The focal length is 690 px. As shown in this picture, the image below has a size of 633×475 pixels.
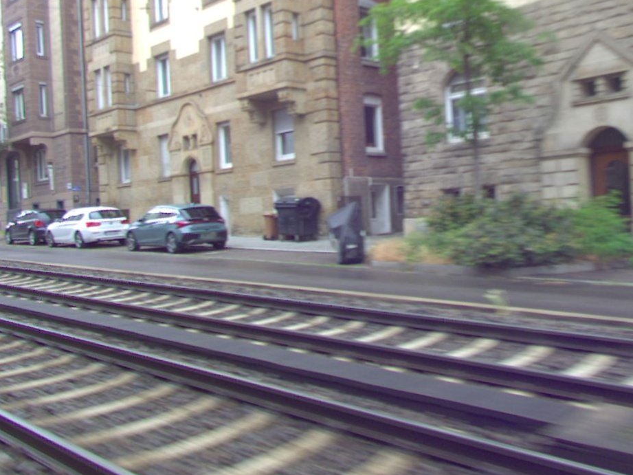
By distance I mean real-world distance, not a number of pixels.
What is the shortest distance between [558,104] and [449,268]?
5745 millimetres

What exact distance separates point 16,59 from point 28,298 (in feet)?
104

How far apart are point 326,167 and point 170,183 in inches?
391

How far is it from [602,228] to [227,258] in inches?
409

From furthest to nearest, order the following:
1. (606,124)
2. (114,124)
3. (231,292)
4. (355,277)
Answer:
(114,124) > (606,124) > (355,277) > (231,292)

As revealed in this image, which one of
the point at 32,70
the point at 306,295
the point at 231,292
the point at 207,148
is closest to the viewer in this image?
the point at 306,295

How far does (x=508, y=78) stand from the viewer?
1427 cm

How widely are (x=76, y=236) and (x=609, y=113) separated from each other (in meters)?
18.9

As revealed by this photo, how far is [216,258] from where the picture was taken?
772 inches

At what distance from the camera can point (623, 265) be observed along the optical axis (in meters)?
12.0

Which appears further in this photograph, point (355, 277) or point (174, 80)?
point (174, 80)

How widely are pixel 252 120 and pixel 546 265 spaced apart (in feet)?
49.5

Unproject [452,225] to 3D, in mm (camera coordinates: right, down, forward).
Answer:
(2853, -228, 14077)

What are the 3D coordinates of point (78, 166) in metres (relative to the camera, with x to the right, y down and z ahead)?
(-12.32, -3.71, 37.87)

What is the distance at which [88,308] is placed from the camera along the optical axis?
431 inches

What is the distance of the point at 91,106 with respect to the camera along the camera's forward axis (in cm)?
3349

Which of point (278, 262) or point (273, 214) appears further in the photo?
point (273, 214)

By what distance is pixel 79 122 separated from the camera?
124 ft

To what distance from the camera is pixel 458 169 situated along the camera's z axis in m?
18.8

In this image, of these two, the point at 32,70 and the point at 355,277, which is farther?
the point at 32,70

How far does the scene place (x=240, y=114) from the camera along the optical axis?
26.3 meters

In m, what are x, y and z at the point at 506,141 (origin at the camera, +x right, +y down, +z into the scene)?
(5.01, -2.47, 17.56)

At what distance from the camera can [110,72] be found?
32635 millimetres
